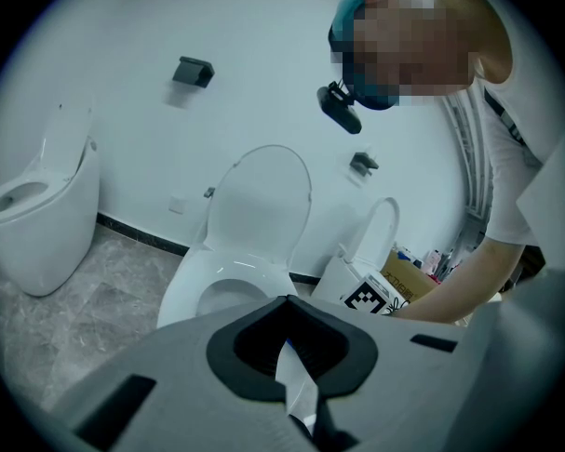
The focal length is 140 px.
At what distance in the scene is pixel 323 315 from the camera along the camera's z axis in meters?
0.074

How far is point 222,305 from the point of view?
1.540ft

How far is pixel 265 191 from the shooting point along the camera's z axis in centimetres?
47.6

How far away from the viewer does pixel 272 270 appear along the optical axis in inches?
18.63

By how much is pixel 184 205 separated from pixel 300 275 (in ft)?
3.199

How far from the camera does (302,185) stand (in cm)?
50.7

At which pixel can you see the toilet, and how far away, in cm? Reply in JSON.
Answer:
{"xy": [230, 267], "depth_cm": 40.8}

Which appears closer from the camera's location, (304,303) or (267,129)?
(304,303)

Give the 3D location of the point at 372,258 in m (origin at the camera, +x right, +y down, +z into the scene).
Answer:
(0.672, 0.238, 0.932)

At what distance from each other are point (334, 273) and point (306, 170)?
725 mm

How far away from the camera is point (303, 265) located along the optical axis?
1.097 meters

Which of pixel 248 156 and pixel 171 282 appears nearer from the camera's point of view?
pixel 171 282

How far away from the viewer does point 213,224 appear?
1.477 feet

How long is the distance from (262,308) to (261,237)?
1.409ft

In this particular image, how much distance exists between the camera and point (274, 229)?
51.5cm

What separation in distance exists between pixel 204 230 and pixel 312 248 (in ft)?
2.594

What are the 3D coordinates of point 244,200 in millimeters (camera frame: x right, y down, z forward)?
(-129, -87, 463)

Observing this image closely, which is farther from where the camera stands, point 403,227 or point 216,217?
point 403,227
